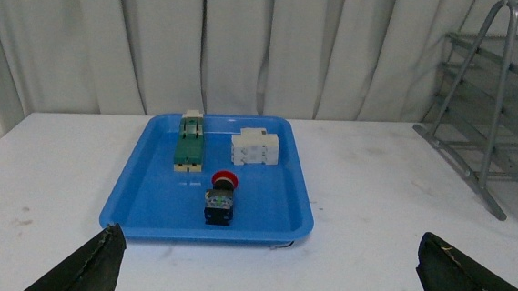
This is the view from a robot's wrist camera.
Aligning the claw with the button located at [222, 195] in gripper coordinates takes 2.2 cm left and 21.9 cm down.
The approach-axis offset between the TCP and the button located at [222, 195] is 30.8 cm.
